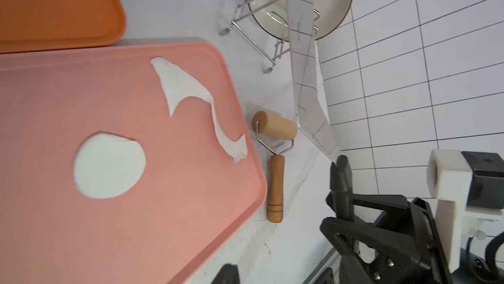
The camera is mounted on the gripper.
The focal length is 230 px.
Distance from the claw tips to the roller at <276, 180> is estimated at three hundred seventy millimetres.
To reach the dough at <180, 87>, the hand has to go left.
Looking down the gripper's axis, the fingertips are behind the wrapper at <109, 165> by one hundred fifty-five millimetres.
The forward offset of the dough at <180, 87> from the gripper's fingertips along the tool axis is two hundred seventy-one millimetres.
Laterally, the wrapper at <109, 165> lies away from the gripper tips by one hundred eighty-one millimetres left.
